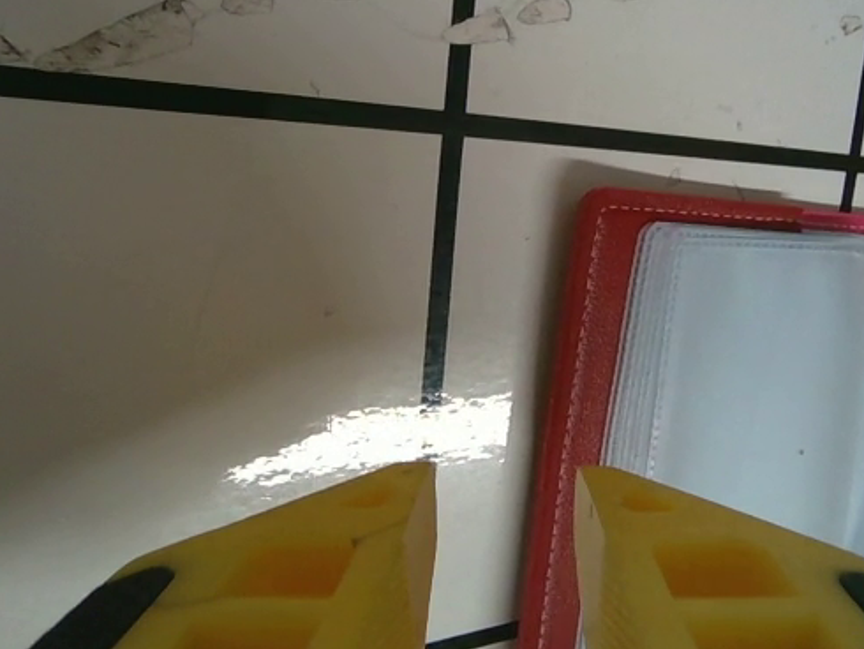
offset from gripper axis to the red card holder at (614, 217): 20 millimetres to the right / 20 millimetres up.
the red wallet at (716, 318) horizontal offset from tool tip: 43 millimetres to the right.
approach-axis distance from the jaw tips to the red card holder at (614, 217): 47 millimetres.
